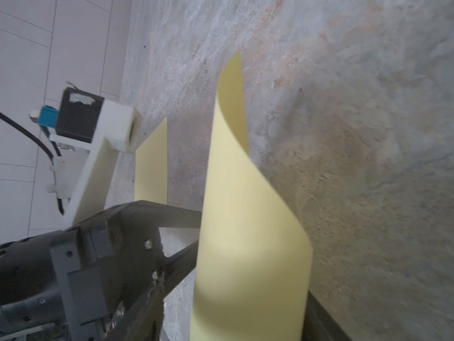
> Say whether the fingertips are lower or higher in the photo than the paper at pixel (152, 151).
Lower.
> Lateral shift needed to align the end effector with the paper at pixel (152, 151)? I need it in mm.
Left: 124 mm.
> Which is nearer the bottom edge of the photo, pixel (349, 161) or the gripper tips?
The gripper tips.
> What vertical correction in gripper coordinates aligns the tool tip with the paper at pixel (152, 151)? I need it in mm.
Down: 37 mm.
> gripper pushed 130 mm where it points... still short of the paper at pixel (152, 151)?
Yes.
